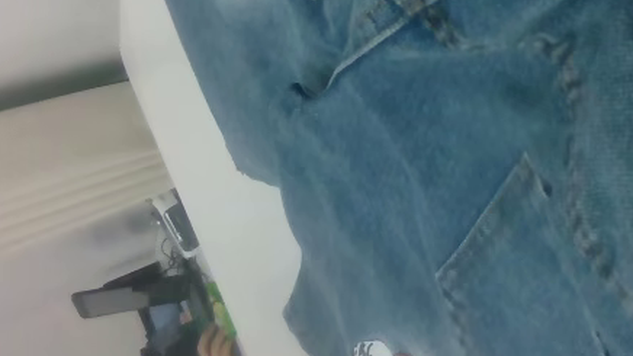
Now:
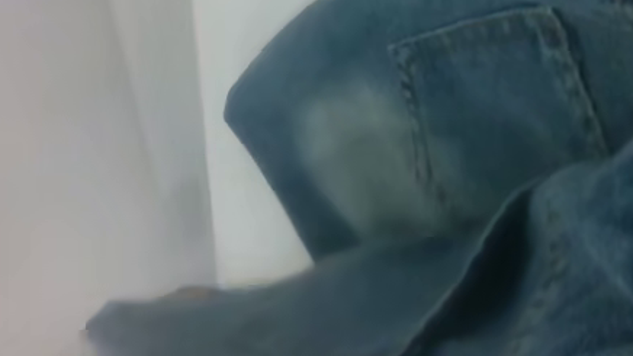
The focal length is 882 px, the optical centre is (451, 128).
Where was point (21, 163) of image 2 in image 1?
out of view
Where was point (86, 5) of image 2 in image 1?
out of view
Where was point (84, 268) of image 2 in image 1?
out of view
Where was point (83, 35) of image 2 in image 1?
out of view
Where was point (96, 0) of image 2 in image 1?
out of view
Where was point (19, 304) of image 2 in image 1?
out of view
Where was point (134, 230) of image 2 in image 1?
out of view
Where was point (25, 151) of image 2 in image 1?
out of view
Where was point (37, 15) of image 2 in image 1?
out of view
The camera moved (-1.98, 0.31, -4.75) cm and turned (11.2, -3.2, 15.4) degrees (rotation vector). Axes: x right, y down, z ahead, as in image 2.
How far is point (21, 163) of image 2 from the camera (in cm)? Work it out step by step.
Same point in image 1: out of view, so can't triangulate
Depth: about 66.5 cm
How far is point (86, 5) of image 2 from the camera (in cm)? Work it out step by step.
Same point in image 1: out of view, so can't triangulate
Depth: about 57.1 cm
